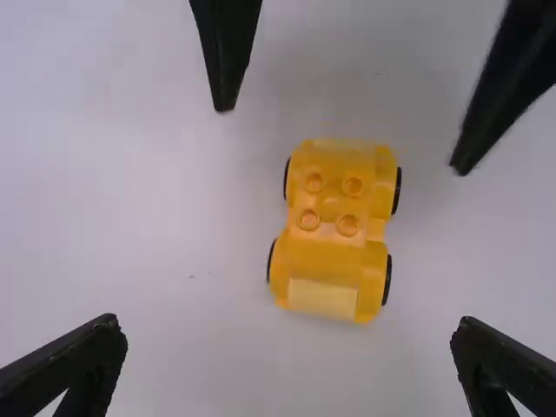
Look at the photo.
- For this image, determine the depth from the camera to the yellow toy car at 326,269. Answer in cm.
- ~15.1 cm
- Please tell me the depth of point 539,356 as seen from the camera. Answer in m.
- ~0.070 m
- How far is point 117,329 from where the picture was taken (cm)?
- ~9.2 cm
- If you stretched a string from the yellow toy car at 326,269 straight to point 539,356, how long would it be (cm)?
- ~8.9 cm
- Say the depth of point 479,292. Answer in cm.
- ~17.7 cm
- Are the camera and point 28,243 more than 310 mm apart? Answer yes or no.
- no
